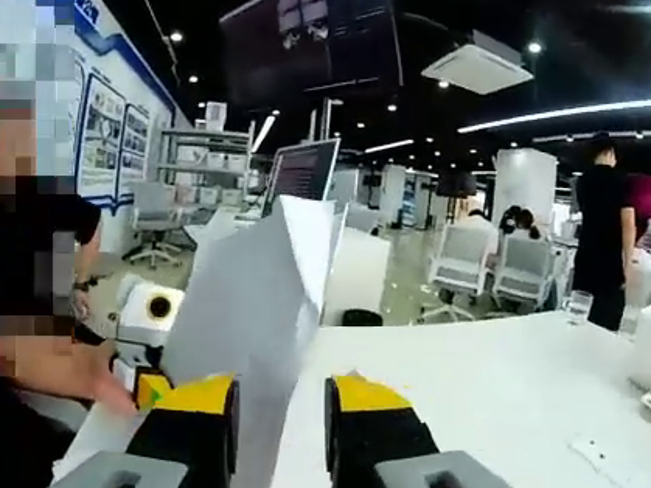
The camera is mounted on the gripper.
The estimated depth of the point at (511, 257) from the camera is 2.553 metres.
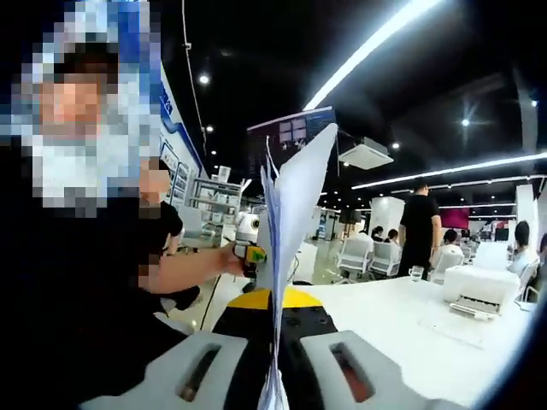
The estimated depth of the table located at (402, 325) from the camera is 0.339 metres.
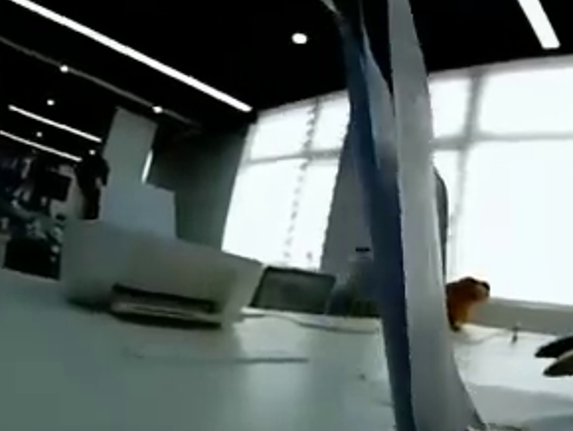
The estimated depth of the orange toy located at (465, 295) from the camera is 1.619 metres.
